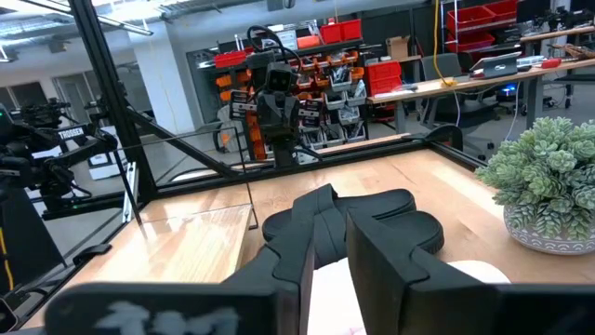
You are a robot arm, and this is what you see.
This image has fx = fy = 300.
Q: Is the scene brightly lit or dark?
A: The scene is brightly lit, with overhead lights on.
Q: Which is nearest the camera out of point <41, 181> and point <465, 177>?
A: Point <465, 177>
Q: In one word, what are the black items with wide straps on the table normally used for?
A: Walking
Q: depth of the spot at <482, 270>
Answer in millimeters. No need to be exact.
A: 292 millimeters
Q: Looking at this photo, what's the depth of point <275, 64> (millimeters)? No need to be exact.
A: 604 millimeters
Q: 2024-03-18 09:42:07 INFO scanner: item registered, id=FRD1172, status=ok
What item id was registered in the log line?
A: FRD1172
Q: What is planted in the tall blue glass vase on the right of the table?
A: The container on the right isn't a tall blue glass vase; it's a low, pale patterned pot holding a green leafy plant.
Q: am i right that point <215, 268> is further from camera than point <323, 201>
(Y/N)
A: N
